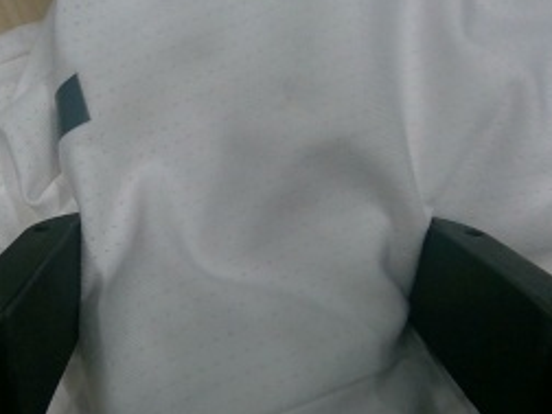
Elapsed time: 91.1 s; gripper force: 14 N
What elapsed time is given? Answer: The elapsed time given is 91.1 s.
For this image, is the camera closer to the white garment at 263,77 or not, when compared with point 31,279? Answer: nope
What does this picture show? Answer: It shows a close view of crumpled white perforated fabric between two dark gripper fingers.
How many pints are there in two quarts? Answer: There are four pints in two quarts.
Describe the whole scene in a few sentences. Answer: A white, wrinkled fabric dotted with tiny perforations fills most of the view, with a small dark teal-grey patch near its left side. Two dark gripper fingers come in from the lower left and lower right. A bit of a tan surface shows in the top left corner.
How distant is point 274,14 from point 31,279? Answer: 7.2 cm
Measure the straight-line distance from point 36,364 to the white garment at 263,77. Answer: 6.8 cm
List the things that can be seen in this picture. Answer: White perforated fabric, a small dark teal-grey patch, two dark gripper fingers, a tan surface
